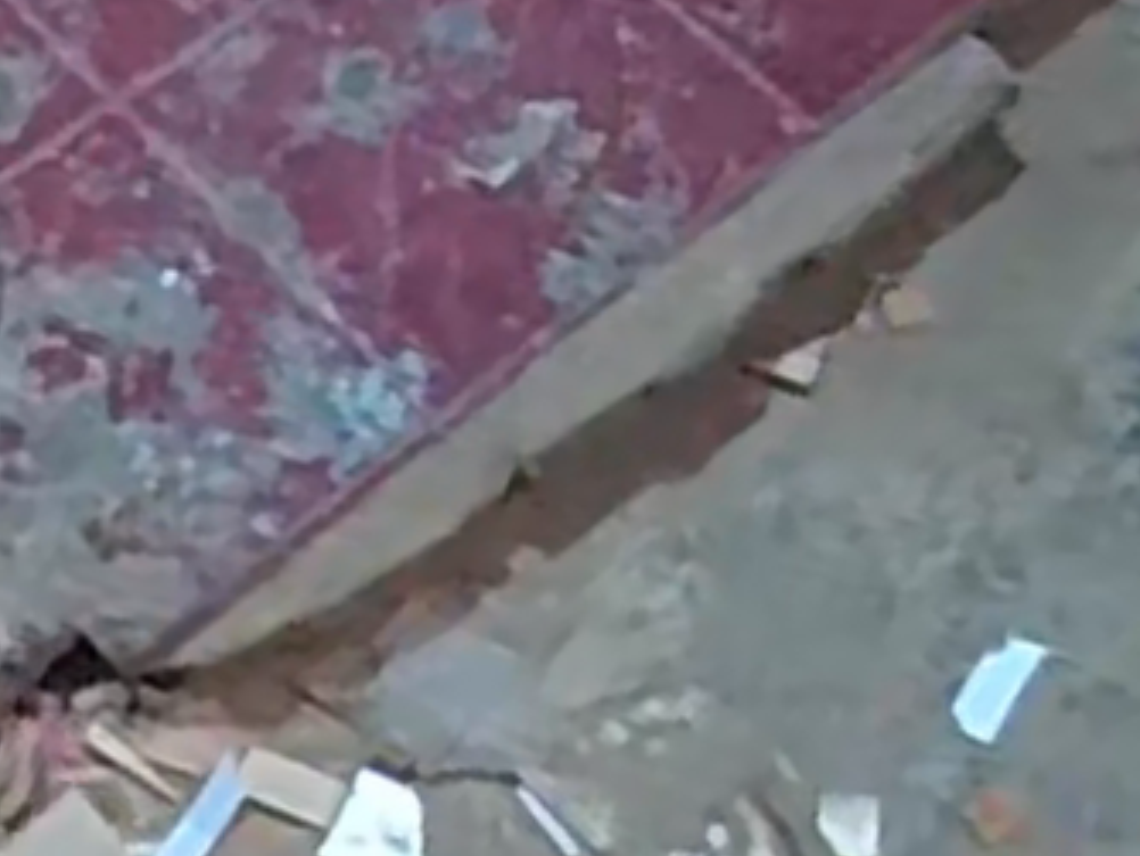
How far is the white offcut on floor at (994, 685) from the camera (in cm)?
129.6
